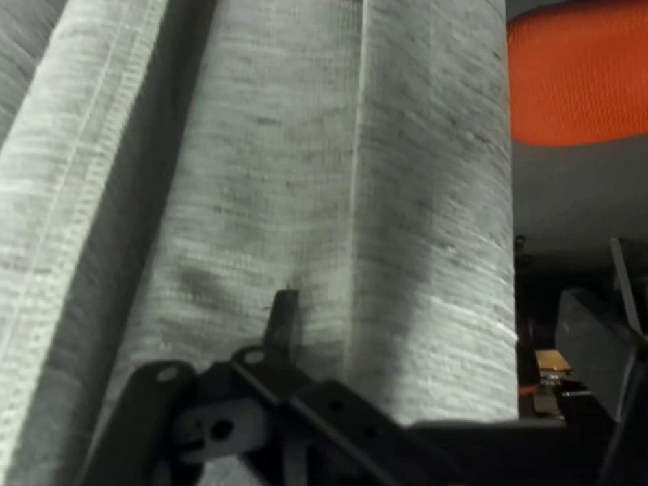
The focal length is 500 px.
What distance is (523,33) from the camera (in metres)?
1.134

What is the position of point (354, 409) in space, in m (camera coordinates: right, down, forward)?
(0.006, 0.030, 0.091)

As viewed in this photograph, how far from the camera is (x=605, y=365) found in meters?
0.132

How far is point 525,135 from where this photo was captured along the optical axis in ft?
4.530

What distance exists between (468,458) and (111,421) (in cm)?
6.6

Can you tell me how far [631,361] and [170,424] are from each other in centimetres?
10.9

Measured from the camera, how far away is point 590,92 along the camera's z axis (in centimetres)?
122.7

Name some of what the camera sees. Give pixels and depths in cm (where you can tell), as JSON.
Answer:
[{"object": "orange chair", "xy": [609, 71], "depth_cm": 117.2}, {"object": "curtain", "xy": [280, 168]}]

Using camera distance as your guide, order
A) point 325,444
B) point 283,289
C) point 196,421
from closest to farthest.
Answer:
point 325,444, point 196,421, point 283,289

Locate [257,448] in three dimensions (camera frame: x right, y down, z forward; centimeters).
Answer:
(-1.5, 4.7, 11.5)

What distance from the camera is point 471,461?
0.086 meters

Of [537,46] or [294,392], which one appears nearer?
[294,392]

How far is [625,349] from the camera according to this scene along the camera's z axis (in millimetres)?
125

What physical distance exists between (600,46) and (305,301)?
124.1 cm

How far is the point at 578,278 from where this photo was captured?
9.717ft

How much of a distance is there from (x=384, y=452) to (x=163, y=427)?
42 mm

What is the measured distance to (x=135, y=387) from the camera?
10.5 centimetres
